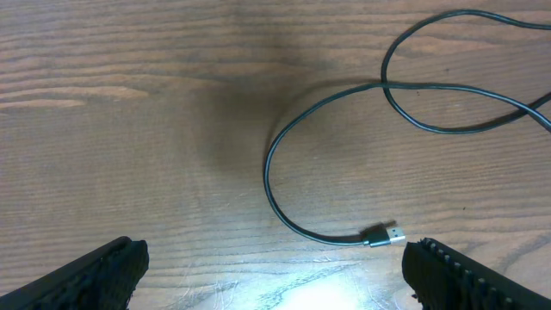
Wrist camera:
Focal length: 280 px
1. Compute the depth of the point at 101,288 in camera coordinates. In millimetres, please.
Looks like 73 millimetres.
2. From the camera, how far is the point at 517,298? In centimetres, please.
6.1 centimetres or so.
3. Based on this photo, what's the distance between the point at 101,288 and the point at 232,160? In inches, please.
approx 7.4 inches
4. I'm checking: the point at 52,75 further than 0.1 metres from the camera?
Yes
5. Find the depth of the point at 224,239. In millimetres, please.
Looks like 250 millimetres.
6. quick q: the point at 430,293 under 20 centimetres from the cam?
Yes
